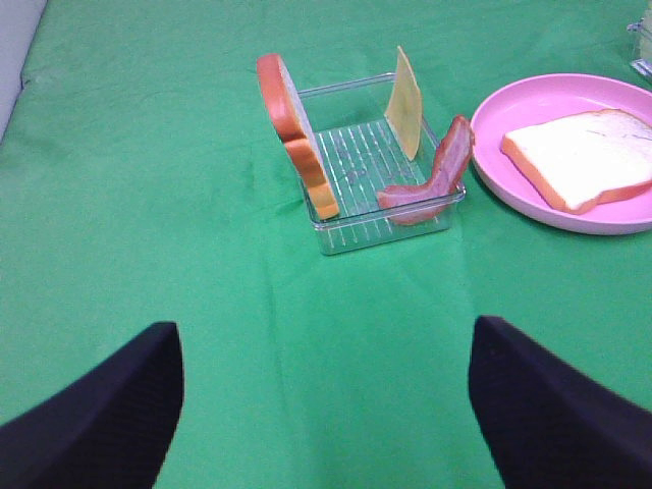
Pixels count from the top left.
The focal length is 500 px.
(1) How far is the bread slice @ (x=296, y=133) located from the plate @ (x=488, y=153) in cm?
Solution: 21.7 centimeters
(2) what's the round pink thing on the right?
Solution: a plate
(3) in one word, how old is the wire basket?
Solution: unknown
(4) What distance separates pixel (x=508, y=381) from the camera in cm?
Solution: 10.0 centimeters
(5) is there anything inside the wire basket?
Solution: yes, there are a few food-like items in it.
